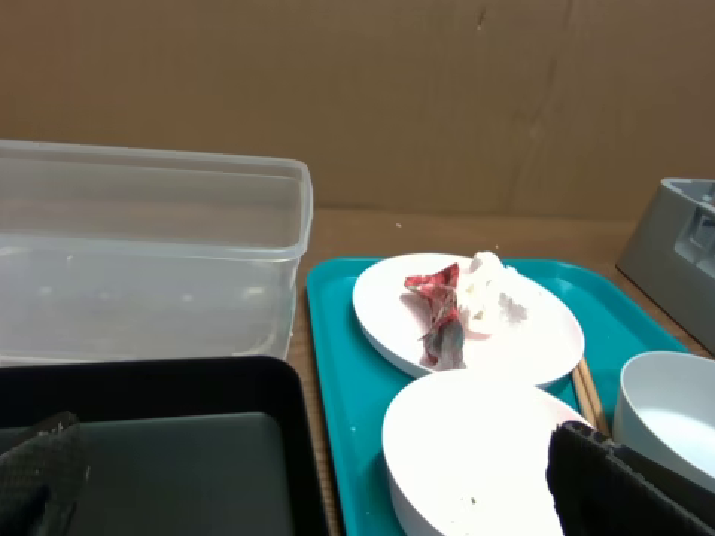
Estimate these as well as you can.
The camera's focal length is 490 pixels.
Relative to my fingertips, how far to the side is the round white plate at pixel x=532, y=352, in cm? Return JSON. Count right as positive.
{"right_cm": 17.1}
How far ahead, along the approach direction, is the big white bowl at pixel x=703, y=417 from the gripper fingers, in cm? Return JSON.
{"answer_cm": 17.7}
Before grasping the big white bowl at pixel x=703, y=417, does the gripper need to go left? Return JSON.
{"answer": false}
